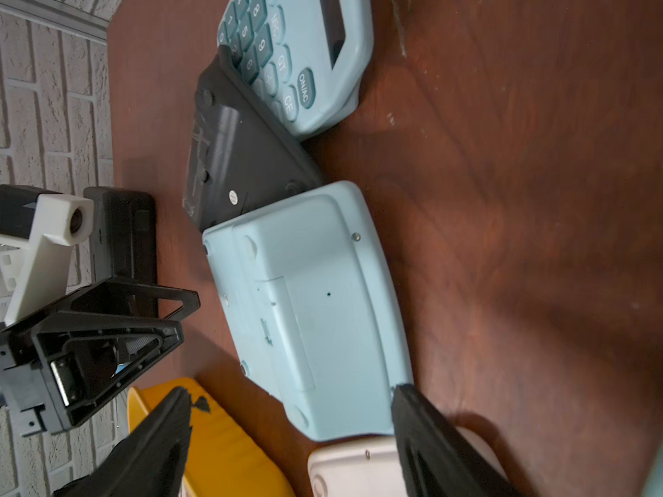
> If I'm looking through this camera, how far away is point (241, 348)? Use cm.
Approx. 20.0 cm.
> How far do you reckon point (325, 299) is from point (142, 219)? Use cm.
Approx. 33.7 cm.
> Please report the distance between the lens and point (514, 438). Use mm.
Approx. 122 mm.
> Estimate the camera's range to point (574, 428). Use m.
Approx. 0.110 m.
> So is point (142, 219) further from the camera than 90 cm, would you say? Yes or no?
No.
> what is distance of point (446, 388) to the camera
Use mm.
Approx. 136 mm.
